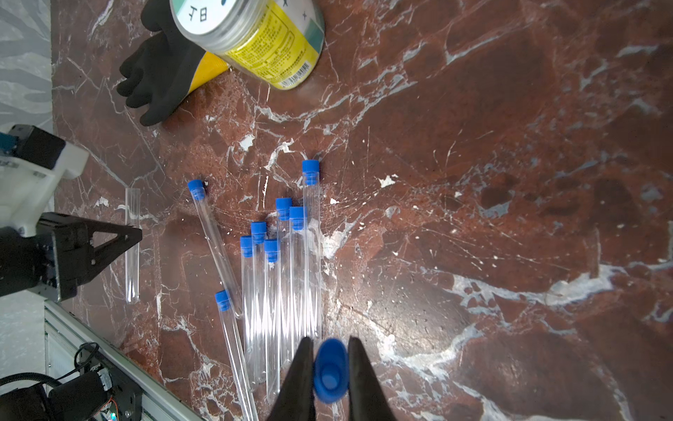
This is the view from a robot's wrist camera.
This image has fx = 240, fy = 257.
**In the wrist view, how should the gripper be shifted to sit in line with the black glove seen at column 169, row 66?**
left: 0.194 m, up: 0.107 m

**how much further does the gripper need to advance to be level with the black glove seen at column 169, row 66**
about 0.262 m

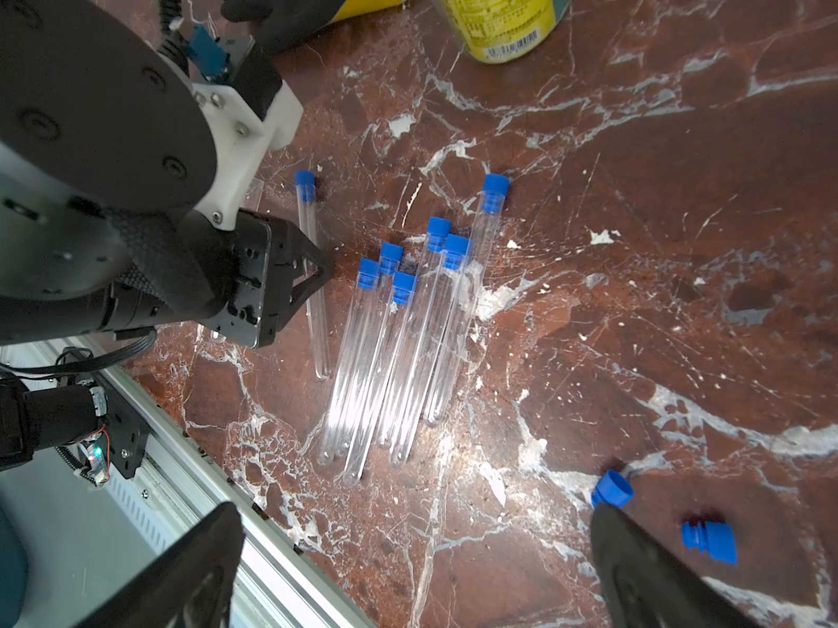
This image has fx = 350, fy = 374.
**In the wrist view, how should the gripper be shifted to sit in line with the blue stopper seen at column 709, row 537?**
right: 0.147 m, down: 0.083 m

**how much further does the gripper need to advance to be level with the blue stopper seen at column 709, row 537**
about 0.050 m

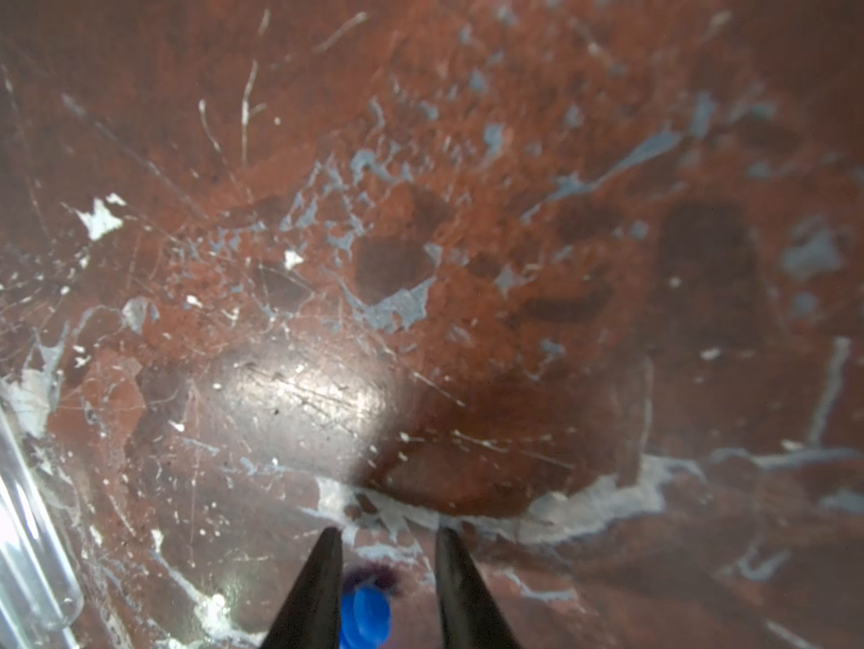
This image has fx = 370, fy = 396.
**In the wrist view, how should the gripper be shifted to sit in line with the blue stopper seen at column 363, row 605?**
left: 0.007 m, down: 0.021 m

